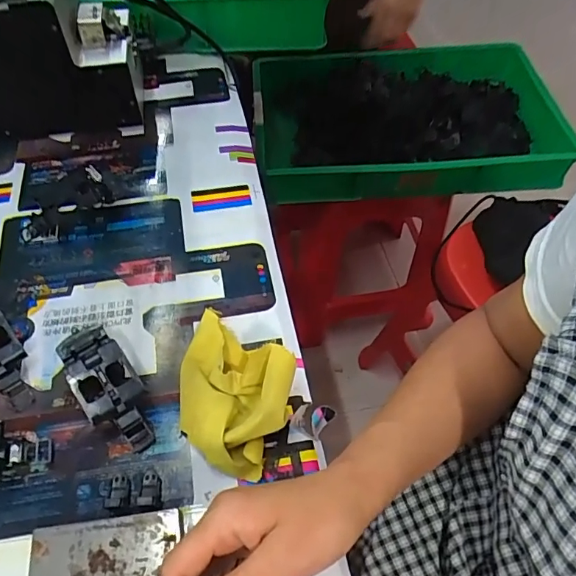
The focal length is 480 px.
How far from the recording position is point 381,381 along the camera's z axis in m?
1.223

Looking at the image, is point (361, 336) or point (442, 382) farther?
point (361, 336)

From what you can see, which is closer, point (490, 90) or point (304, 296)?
point (490, 90)

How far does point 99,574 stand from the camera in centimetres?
29.3

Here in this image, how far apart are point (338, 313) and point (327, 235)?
26.5cm

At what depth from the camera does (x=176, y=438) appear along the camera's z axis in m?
0.357

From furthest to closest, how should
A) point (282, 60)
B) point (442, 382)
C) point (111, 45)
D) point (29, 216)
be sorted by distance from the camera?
point (282, 60) → point (111, 45) → point (29, 216) → point (442, 382)

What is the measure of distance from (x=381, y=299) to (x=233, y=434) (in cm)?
87.6

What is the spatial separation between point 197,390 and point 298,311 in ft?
2.570

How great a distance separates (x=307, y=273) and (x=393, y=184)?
62.8cm

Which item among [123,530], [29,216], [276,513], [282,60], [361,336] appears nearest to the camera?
[276,513]

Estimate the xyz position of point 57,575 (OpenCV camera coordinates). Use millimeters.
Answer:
(-150, 187, 291)

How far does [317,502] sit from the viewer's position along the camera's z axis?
0.854ft

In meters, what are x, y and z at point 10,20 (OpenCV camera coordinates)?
(-0.266, -0.254, 0.455)

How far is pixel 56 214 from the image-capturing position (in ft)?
1.541

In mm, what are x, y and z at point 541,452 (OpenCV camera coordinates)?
(140, 92, 268)

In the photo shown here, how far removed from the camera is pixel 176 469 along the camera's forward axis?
1.138 ft

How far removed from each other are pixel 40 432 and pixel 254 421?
173mm

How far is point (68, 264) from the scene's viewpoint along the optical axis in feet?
1.493

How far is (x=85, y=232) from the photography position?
478 mm

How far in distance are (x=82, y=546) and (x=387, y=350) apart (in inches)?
40.48

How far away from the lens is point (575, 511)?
0.249 m

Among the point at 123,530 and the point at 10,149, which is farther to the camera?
the point at 10,149
